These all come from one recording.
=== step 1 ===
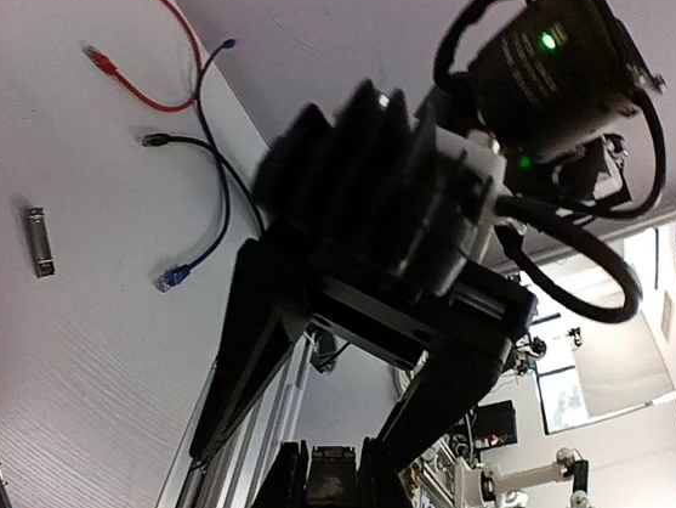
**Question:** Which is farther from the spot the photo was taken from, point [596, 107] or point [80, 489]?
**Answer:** point [80, 489]

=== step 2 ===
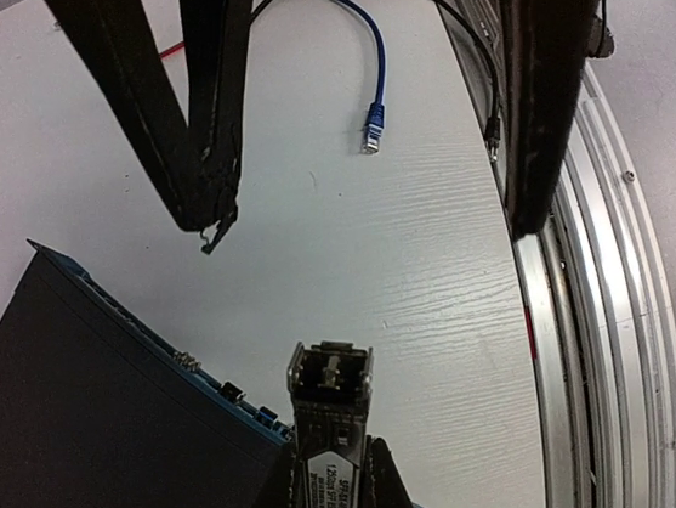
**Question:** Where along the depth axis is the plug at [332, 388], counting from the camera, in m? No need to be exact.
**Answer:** 0.07

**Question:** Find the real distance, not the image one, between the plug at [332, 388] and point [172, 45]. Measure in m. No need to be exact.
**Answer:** 0.41

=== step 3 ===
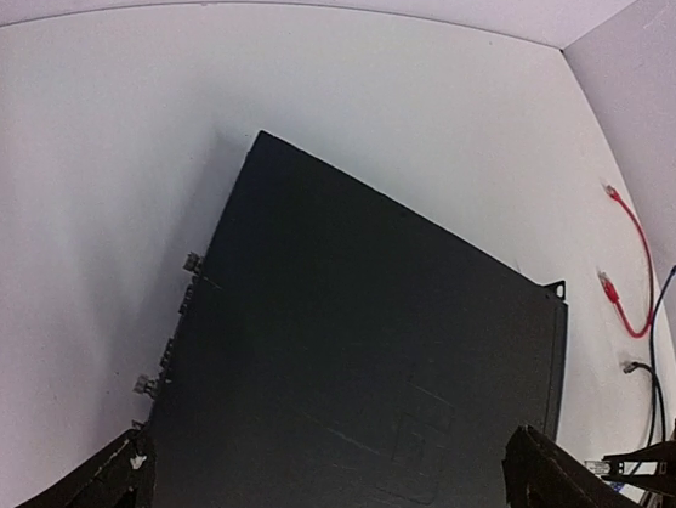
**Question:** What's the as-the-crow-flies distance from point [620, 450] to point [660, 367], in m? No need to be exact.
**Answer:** 0.20

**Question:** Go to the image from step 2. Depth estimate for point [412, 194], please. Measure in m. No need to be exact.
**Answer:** 0.32

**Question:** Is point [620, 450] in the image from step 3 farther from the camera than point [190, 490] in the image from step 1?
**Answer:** Yes.

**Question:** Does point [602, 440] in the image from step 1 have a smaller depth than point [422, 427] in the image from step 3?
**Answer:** No.

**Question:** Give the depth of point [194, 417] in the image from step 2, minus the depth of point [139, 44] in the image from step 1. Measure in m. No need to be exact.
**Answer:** -0.20

